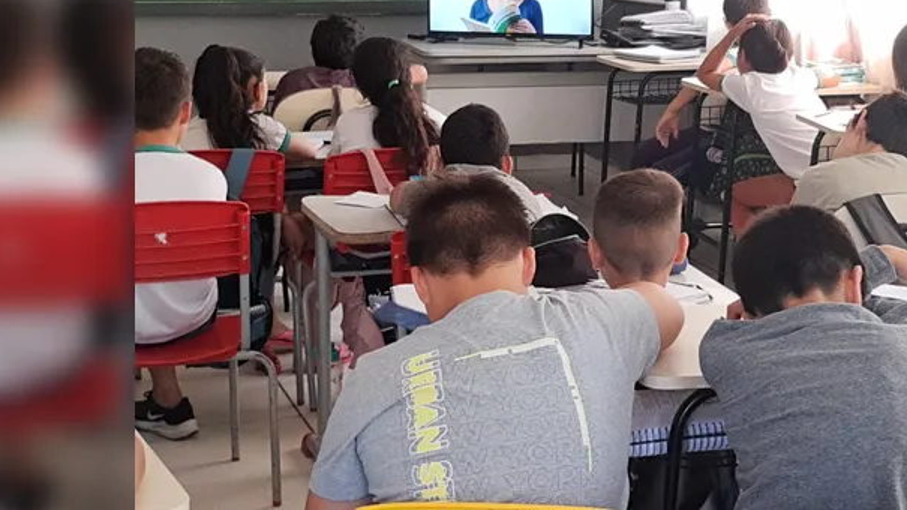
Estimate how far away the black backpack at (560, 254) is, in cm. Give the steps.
Edge pixels: (563, 213), (563, 287)
Physical size ≈ 14.2 cm
Apparent size = 287 − 213 = 74 px
Focal length ≈ 1340 px
Distance = focal length × physical size / apparent size = 1340 × 14.2 / 74 = 257.1 cm
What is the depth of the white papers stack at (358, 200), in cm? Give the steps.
Edge pixels: (335, 201), (387, 205)
Physical size ≈ 13.5 cm
Apparent size = √((387 − 335)² + (205 − 201)²) = 52 px
Distance = focal length × physical size / apparent size = 1340 × 13.5 / 52 = 347.9 cm
